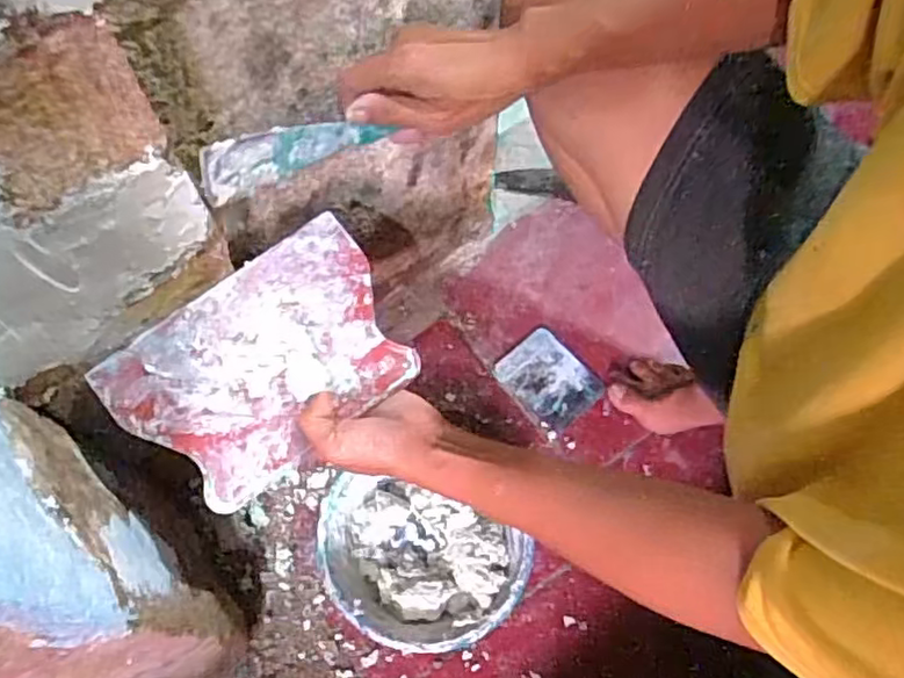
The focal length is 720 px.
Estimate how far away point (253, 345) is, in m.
0.51
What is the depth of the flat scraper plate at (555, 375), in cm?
78.1
